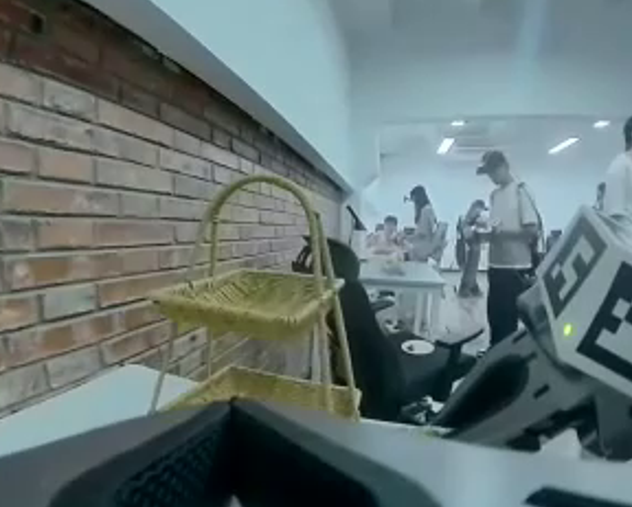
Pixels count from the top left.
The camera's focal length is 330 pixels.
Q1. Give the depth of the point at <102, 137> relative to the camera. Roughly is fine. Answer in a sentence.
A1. Measured from the camera, the point at <102, 137> is 51 centimetres away.

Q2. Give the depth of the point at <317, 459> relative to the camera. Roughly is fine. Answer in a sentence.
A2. Measured from the camera, the point at <317, 459> is 8 centimetres away.

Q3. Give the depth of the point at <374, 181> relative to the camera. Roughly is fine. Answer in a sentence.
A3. Measured from the camera, the point at <374, 181> is 352 centimetres away.

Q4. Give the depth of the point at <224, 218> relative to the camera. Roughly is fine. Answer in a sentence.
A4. Measured from the camera, the point at <224, 218> is 100 centimetres away.

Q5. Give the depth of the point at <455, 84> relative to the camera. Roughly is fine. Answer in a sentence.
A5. Measured from the camera, the point at <455, 84> is 304 centimetres away.

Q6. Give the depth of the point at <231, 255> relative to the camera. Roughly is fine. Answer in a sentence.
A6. Measured from the camera, the point at <231, 255> is 106 centimetres away.

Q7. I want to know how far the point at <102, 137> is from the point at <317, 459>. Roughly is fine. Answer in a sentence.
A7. The segment joining the point at <102, 137> and the point at <317, 459> has a length of 64 centimetres.

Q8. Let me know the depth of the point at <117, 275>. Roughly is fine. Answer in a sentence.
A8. The distance between the lens and the point at <117, 275> is 57 centimetres.

